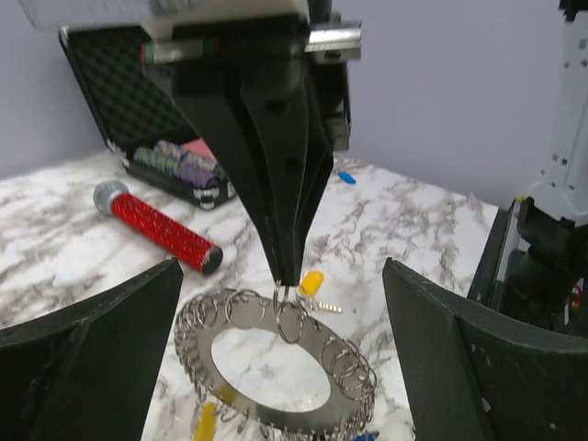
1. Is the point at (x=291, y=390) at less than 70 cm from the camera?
yep
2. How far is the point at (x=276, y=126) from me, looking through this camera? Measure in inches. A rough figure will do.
5 in
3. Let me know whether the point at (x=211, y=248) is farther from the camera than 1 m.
nope
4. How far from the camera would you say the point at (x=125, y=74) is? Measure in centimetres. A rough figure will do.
65 cm
